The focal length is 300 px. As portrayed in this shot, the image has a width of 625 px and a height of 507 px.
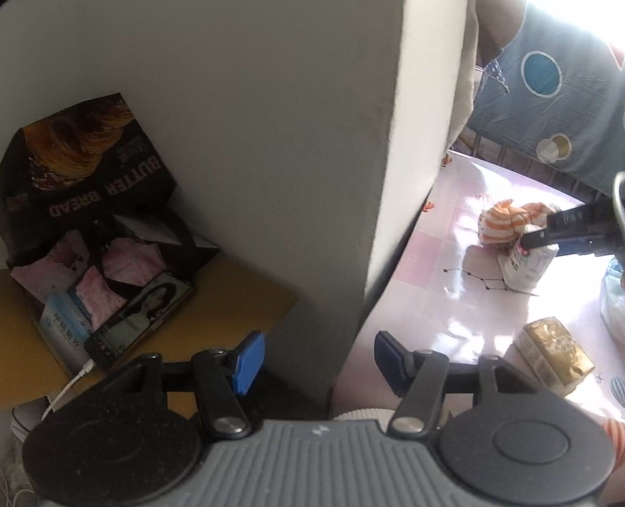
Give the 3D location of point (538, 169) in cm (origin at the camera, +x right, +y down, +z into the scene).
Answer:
(113.9, -44.2, 118.0)

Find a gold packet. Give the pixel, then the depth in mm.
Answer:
(553,354), 180 mm

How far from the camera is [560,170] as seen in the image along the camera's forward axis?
105.2 centimetres

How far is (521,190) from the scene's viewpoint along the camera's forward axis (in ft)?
1.539

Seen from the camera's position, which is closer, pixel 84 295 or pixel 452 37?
pixel 452 37

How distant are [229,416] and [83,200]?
383mm

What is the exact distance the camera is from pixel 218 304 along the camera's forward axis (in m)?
0.348

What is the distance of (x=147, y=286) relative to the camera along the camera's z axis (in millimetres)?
345

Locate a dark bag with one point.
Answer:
(85, 168)

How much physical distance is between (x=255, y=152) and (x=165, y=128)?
0.165 metres

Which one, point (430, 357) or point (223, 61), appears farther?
point (223, 61)

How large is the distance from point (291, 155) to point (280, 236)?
98 mm

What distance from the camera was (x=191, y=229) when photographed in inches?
17.20

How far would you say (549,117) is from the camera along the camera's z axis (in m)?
0.955

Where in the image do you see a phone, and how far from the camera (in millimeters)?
(142, 318), 310 millimeters

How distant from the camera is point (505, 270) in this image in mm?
302

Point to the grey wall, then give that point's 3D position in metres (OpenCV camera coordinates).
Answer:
(275, 152), at (-0.032, -0.088, 0.253)

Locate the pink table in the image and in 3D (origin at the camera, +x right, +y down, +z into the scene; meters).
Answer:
(458, 241), at (0.192, -0.017, 0.368)

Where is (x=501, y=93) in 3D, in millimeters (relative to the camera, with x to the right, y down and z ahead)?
(841, -740, 1034)

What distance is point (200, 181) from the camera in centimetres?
34.7

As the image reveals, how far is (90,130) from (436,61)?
44.2 centimetres

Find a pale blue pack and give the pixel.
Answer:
[61,330]

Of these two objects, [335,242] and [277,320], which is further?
[277,320]
